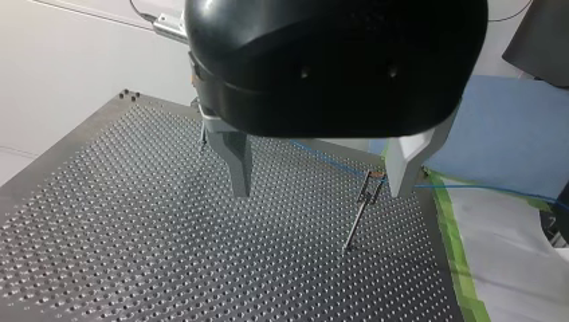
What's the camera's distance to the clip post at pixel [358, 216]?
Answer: Maybe 27.9 inches.
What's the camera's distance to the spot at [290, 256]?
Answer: Maybe 27.2 inches.
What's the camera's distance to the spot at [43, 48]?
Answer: Maybe 57.1 inches.
